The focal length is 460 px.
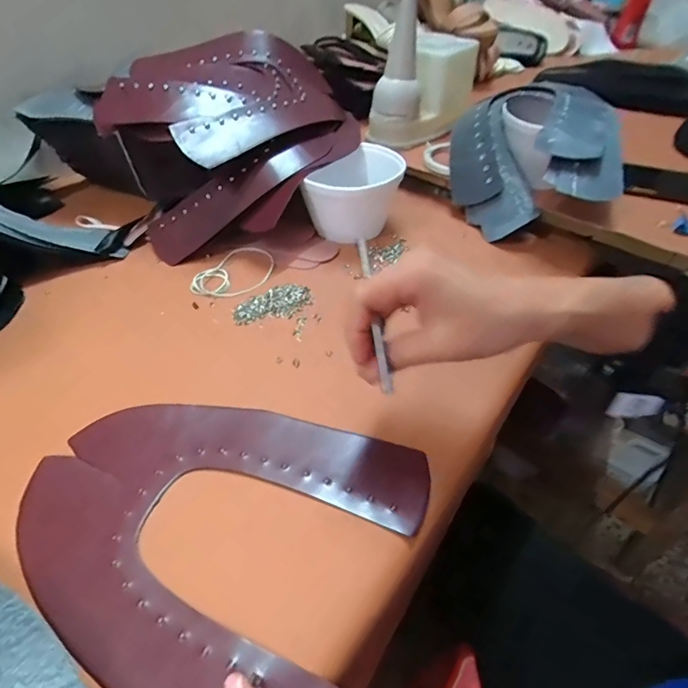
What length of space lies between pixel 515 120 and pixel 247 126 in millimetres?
307

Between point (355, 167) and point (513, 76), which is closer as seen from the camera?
point (355, 167)

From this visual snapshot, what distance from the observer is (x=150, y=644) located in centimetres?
26.0

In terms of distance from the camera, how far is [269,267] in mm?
522

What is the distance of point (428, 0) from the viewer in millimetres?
873

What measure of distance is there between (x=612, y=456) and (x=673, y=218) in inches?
23.31

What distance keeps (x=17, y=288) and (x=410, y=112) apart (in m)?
0.543

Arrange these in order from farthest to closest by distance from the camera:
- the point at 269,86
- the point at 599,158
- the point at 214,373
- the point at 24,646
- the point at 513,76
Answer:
the point at 513,76, the point at 269,86, the point at 599,158, the point at 214,373, the point at 24,646

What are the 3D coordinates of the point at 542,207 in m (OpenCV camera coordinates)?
(0.234, -0.161, 0.544)

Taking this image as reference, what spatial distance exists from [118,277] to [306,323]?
0.226 m

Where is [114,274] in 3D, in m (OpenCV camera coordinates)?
(-0.255, -0.077, 0.512)

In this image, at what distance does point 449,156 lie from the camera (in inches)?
24.32

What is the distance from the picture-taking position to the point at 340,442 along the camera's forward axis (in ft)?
1.162

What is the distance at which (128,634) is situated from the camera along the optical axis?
26.3 centimetres

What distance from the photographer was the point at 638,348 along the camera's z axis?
29.8cm

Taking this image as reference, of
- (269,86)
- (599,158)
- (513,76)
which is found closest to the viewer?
(599,158)

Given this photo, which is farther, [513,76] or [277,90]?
[513,76]

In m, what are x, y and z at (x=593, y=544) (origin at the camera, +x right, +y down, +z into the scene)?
(0.549, 0.441, 1.010)

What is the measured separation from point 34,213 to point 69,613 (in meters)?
0.533

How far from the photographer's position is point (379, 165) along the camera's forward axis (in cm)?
57.3

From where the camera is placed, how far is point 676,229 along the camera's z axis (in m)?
0.510

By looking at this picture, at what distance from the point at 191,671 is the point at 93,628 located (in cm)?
6.5

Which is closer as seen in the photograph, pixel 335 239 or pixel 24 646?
pixel 24 646
